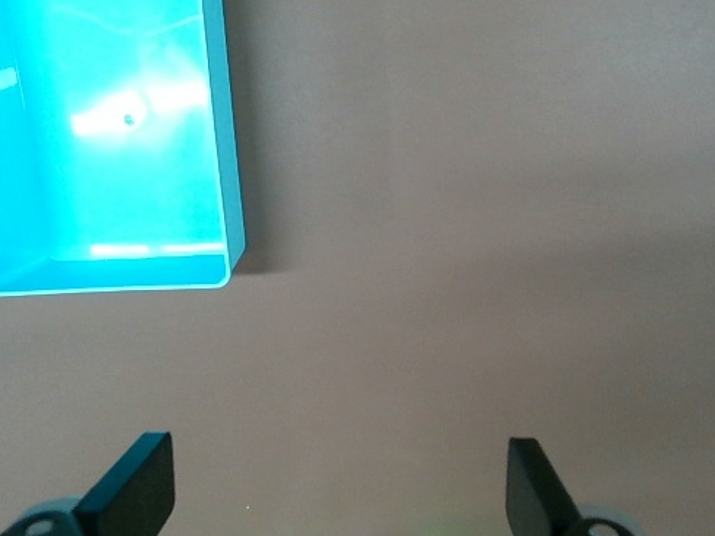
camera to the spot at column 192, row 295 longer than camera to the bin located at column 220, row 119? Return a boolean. True
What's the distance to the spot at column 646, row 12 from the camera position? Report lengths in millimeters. Close to 545 mm.
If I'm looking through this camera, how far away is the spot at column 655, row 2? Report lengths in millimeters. Estimated at 542 mm.
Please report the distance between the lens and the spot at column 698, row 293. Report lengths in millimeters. 611 mm, roughly.
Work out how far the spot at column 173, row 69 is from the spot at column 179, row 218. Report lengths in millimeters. Just about 156 mm.
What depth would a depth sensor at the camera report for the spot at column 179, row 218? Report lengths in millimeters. I'd estimate 623 mm.
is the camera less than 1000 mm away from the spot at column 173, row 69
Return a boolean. True
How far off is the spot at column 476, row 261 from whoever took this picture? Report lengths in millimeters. Close to 615 mm.
